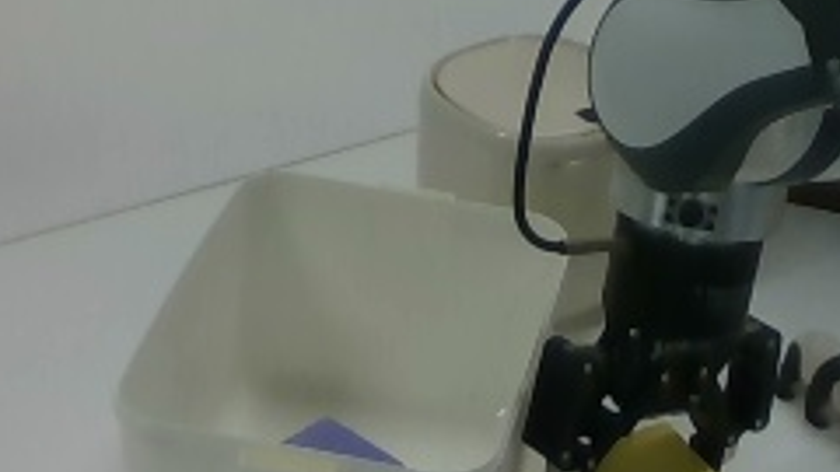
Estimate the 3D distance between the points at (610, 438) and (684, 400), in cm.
4.8
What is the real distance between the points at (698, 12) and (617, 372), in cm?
25.1
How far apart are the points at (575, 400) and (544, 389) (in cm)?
1.9
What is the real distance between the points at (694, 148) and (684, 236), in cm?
16.3
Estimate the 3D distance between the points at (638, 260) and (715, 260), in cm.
3.8
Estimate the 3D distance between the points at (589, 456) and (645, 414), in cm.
3.5
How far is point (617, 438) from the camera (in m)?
1.06
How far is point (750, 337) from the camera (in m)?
1.11
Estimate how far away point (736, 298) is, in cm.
104.2
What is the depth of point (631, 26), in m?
0.87
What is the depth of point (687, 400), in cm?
108.7
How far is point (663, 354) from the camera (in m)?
1.06
